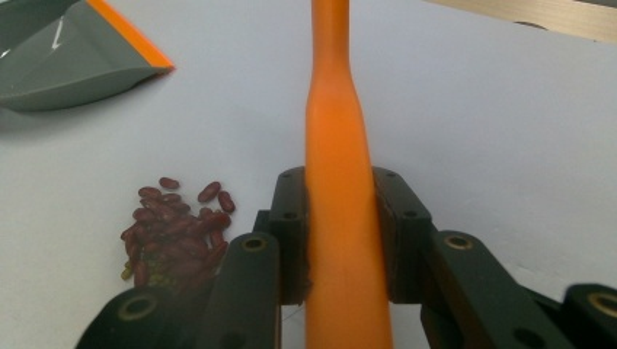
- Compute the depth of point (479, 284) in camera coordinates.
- About 0.055 m.
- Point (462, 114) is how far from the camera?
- Approximately 0.221 m.
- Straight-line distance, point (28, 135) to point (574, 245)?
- Somewhere around 0.368 m.
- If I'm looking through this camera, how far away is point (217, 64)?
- Depth: 0.272 m.
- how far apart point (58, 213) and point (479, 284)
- It comes to 0.237 m.
